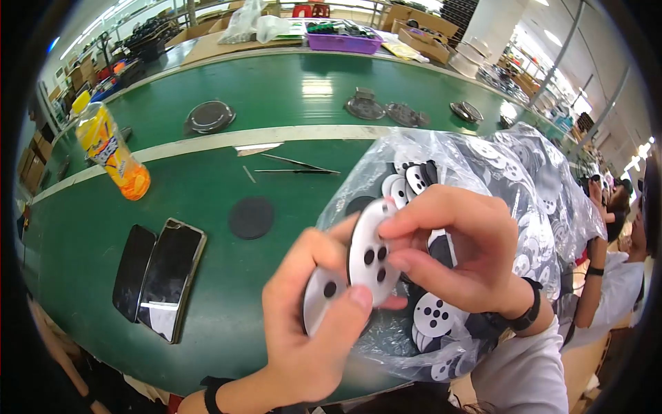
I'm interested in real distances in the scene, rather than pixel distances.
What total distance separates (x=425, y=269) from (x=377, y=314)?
15.9 centimetres

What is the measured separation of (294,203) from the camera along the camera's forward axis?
0.28 m

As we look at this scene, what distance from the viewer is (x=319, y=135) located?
36.0 cm

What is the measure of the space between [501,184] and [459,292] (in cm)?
30.6

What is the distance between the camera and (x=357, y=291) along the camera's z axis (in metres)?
0.10

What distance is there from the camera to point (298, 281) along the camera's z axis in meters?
0.10

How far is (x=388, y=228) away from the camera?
10.8 centimetres

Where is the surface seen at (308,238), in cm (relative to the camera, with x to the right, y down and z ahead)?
(-1.4, 1.7, 10.3)

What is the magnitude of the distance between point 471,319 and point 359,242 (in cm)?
20.8

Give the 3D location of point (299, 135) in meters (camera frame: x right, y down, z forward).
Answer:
(-0.067, -0.119, 0.355)

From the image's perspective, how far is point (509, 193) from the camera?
0.28 meters

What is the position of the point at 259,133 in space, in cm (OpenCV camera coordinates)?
(-13.9, -12.4, 34.8)

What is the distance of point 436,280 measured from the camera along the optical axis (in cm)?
10.1

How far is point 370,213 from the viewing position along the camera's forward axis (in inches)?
4.50

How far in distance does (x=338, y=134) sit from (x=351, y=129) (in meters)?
0.03

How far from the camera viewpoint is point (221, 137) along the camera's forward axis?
1.091 feet
